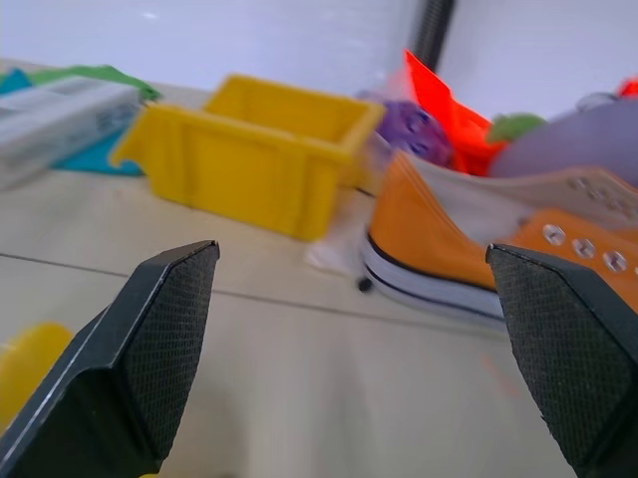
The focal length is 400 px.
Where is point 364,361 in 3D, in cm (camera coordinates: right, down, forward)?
(2.5, 6.3, 19.7)

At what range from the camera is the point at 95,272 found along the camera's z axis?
22.6cm

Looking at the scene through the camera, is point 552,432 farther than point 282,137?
No

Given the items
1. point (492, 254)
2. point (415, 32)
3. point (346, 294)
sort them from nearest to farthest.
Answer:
point (492, 254) → point (346, 294) → point (415, 32)

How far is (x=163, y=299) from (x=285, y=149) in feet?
0.649

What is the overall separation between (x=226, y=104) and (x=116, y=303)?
0.324 m

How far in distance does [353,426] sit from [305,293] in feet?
0.280

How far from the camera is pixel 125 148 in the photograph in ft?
0.932

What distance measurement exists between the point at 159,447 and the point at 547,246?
22.7 cm

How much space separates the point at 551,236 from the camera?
0.225m

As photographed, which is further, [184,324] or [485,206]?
[485,206]

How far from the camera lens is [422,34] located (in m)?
0.739

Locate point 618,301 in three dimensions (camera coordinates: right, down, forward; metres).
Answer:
(0.052, 0.011, 0.066)

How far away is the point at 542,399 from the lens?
3.00 inches

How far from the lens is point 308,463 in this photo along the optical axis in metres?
0.153

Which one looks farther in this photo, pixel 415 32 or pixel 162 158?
pixel 415 32

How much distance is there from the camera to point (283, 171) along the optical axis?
26.3 centimetres

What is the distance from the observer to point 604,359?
6.2cm

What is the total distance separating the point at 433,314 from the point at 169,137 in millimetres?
209

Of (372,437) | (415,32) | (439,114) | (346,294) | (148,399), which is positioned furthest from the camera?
(415,32)

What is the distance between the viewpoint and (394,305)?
9.05 inches

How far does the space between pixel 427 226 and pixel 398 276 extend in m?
0.035

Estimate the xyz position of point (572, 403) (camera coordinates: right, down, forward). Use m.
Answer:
(0.045, 0.029, 0.068)
